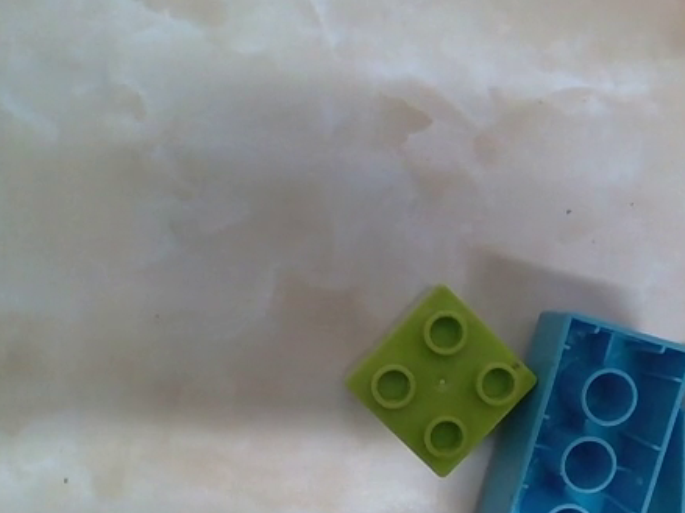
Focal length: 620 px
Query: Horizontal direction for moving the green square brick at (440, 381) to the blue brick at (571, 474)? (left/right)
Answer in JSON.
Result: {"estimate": "right"}
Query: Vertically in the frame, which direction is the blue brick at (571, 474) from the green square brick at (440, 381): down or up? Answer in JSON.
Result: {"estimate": "down"}
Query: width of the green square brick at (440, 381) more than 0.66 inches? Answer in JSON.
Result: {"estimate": true}
